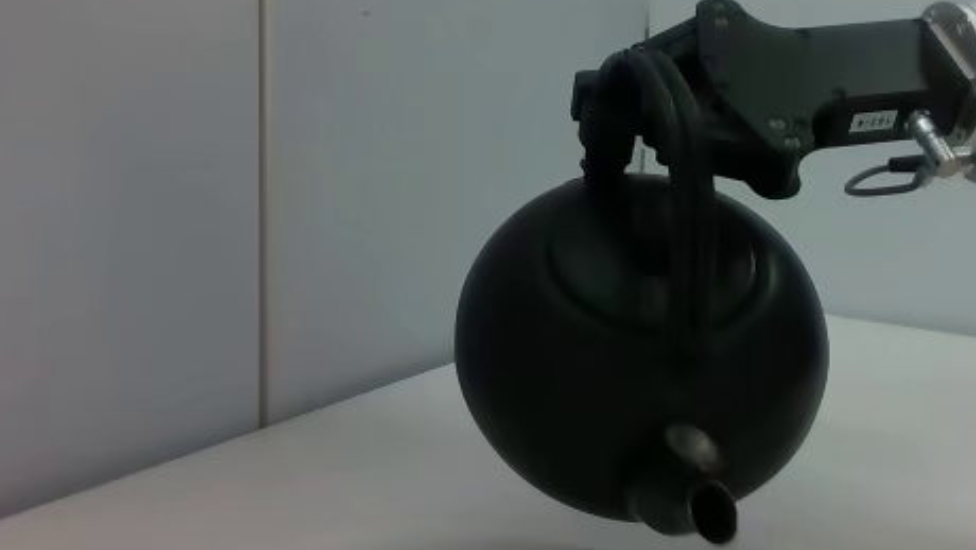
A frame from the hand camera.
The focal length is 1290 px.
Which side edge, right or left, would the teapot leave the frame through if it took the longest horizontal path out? Left
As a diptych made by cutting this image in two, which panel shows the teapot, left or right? Right
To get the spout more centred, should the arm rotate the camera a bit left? No
